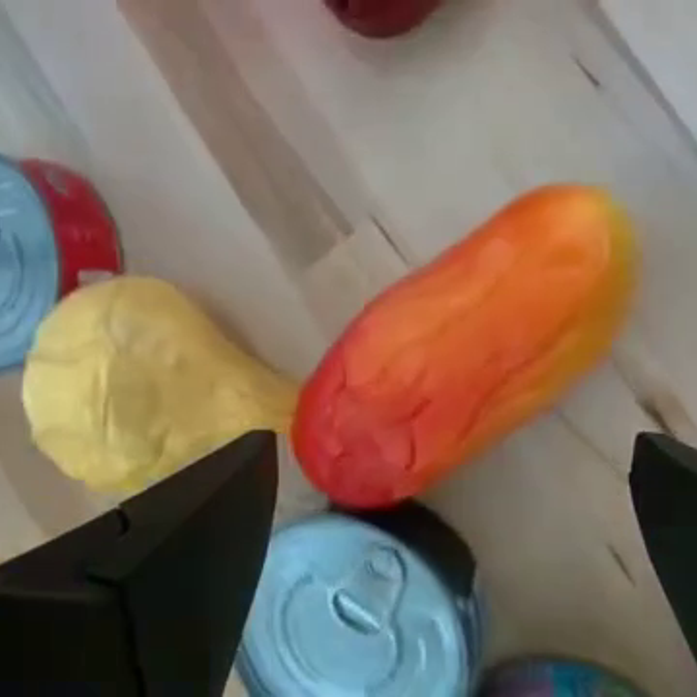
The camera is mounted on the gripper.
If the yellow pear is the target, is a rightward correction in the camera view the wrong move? Yes
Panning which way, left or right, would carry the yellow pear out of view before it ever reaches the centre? Right
